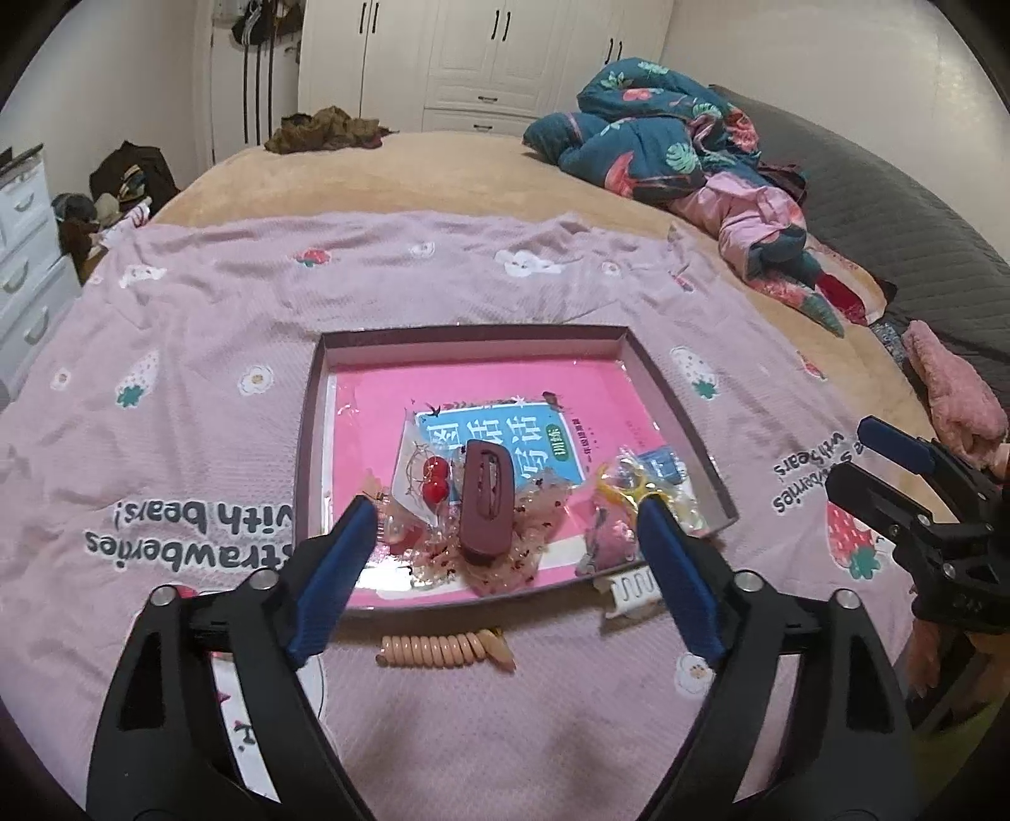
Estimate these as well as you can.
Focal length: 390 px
Q: Estimate the maroon clip near (483, 506)'s real width, not how big it looks in the image. [meters] A rough figure will do.
A: About 0.03 m
Q: How far away from the viewer does the maroon clip near (483, 506) sit, in meters? A rough figure will do.
A: About 0.23 m
